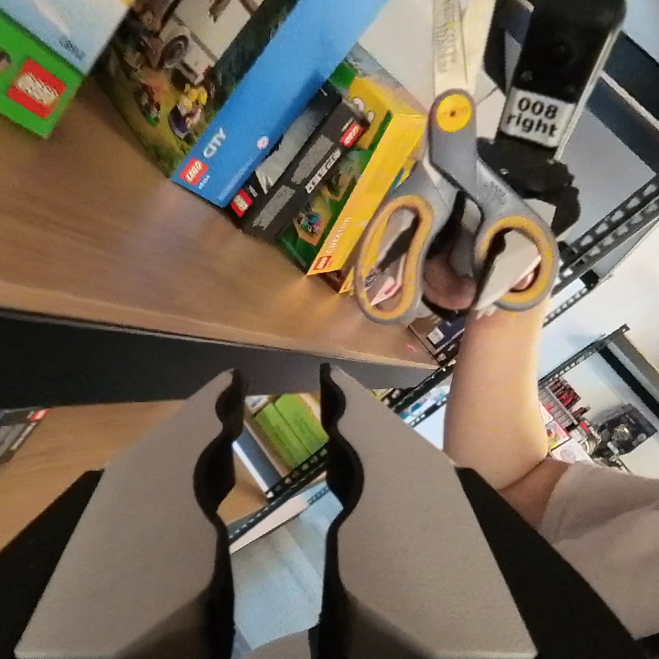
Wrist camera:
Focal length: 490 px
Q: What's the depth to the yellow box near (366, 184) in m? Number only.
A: 0.534
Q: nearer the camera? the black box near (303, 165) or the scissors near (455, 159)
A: scissors
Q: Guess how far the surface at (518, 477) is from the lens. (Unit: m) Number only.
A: 0.450
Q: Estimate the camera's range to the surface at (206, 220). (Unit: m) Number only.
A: 0.412
